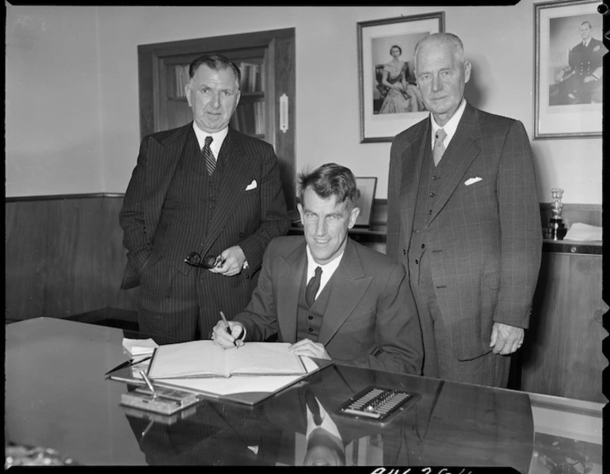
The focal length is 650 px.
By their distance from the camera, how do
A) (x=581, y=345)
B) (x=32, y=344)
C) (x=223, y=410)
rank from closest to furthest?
(x=223, y=410)
(x=32, y=344)
(x=581, y=345)

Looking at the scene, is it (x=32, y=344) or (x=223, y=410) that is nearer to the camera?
(x=223, y=410)

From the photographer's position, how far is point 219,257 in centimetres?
260

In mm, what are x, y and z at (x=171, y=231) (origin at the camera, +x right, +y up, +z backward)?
(-549, 21, -2688)

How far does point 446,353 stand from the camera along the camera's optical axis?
2.40m

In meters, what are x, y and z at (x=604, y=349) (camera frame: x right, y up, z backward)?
(1.43, -0.54, -3.12)

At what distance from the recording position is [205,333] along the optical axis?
2674 millimetres

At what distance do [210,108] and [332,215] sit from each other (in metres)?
0.82

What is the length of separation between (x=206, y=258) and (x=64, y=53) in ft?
11.6

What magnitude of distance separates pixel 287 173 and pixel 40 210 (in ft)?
6.64

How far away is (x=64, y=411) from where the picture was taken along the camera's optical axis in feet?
4.91

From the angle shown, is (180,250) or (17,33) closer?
(180,250)

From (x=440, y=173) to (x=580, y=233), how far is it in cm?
150

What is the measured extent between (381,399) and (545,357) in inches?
90.1

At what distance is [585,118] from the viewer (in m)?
3.76

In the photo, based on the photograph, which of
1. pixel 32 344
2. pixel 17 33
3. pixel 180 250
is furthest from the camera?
pixel 17 33

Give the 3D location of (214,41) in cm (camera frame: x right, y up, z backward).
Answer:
(-72, 154, -516)

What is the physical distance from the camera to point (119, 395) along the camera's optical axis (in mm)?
1583

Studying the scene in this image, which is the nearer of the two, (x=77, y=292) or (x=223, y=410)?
(x=223, y=410)

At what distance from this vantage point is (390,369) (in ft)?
6.24

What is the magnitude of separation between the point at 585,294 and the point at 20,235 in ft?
13.3

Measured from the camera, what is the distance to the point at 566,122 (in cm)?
382

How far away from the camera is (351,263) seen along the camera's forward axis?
215 cm
